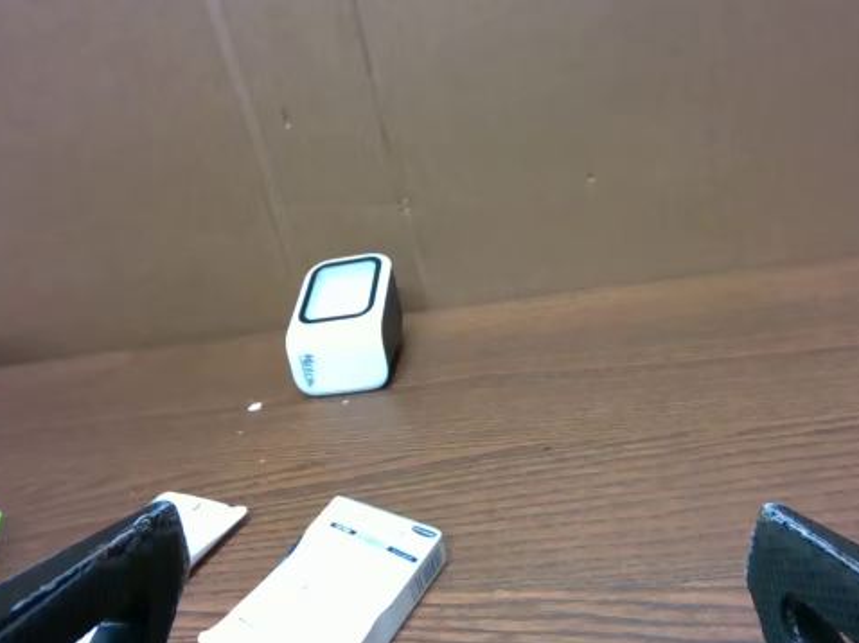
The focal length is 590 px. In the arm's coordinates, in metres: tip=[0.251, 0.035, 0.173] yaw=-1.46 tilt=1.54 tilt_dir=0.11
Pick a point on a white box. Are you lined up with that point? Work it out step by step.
White box: at (335, 598)
Going straight down, the gripper lands: below the image
Offset right in the image ≈ -0.098 m
Offset up in the image ≈ 0.128 m
Image right, in the arm's axes = (cos(yaw), sin(yaw)) = (cos(-1.46), sin(-1.46)) = (0.111, -0.994)
Image up, in the arm's axes = (-sin(yaw), cos(yaw)) = (0.994, 0.111)
Move = offset right · image right + offset up · image up = -0.098 · (0.111, -0.994) + 0.128 · (0.994, 0.111) = (0.116, 0.112) m
Target = tip + move = (0.251, 0.035) + (0.116, 0.112) = (0.367, 0.147) m
Distance to move = √(0.116² + 0.112²) = 0.161 m
Lined up (within 0.02 m)? 0.161 ≥ 0.02, so no
